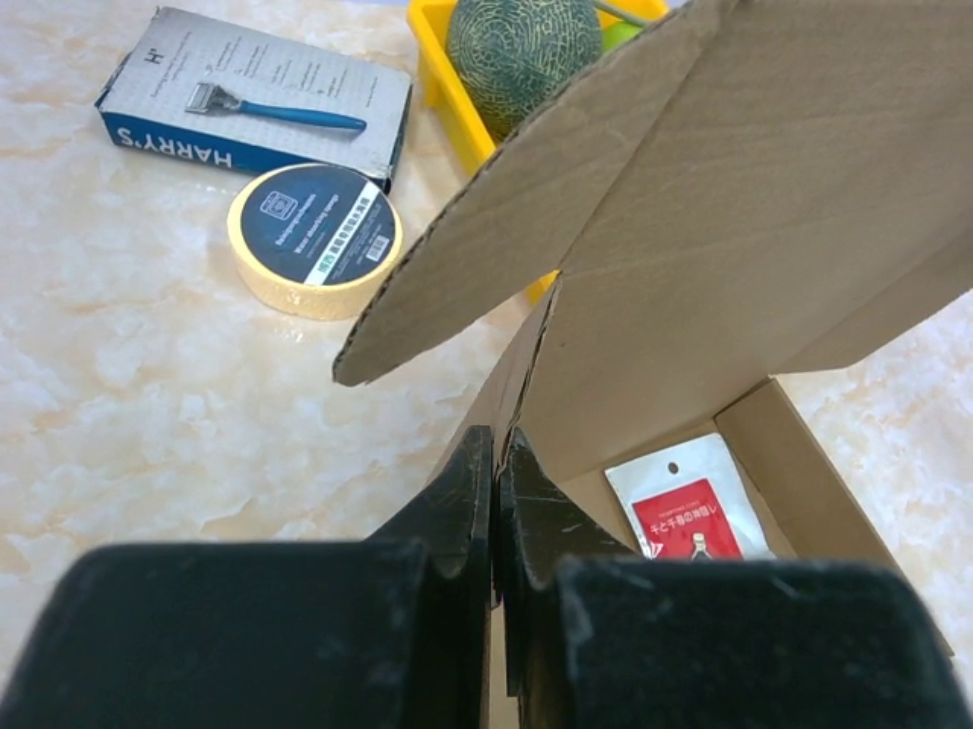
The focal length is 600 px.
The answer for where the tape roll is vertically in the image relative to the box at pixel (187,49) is down.
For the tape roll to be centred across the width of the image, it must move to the right.
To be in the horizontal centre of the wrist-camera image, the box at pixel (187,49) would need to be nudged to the right.
